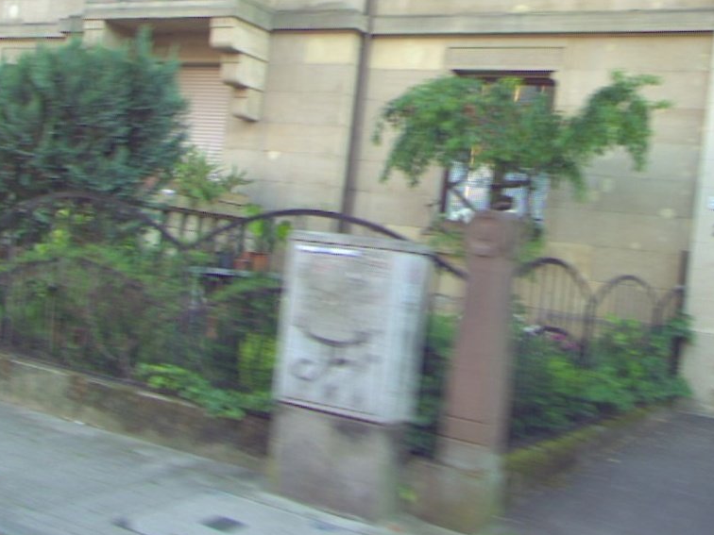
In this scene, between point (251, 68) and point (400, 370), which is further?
point (251, 68)

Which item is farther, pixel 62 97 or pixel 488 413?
pixel 62 97

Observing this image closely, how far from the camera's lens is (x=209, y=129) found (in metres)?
13.9

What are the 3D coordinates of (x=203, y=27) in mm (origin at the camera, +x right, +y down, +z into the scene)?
(-2186, -3280, 13212)

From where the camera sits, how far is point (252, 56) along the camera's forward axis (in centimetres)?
1278

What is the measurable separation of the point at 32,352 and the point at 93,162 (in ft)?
4.97

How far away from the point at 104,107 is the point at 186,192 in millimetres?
4964

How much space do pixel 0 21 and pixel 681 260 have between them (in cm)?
1230

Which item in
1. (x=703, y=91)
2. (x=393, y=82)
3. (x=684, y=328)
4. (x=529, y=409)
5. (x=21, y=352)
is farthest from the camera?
(x=393, y=82)

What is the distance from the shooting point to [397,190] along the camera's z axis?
40.6 feet

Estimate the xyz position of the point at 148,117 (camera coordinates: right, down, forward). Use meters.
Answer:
(-1.66, -1.15, 7.42)

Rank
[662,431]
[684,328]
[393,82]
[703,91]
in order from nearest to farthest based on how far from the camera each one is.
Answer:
[662,431]
[684,328]
[703,91]
[393,82]

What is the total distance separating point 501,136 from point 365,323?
14.6 ft

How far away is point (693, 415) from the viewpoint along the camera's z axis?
1012 centimetres

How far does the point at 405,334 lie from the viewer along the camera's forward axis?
514cm

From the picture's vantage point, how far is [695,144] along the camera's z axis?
1047cm

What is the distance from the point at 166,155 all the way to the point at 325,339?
249 cm

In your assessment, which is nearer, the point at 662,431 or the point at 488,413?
the point at 488,413

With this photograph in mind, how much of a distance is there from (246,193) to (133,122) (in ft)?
20.4

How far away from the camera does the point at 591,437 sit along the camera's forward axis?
723 centimetres

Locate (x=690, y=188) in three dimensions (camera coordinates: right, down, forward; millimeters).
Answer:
(3757, -858, 10492)

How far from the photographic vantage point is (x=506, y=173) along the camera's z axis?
34.1 feet

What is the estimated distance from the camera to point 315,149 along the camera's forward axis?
12.7 metres
